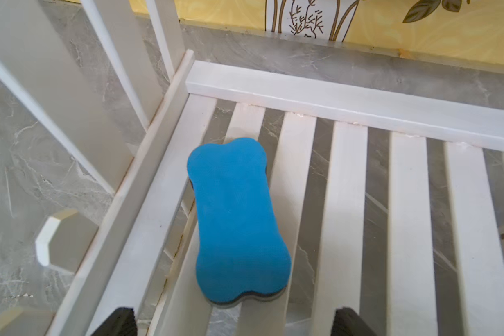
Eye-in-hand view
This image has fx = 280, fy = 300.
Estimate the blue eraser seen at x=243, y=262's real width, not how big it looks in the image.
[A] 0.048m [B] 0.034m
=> [B]
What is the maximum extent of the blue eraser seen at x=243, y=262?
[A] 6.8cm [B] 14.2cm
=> [A]
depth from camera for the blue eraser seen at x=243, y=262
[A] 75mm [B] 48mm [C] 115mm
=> [C]
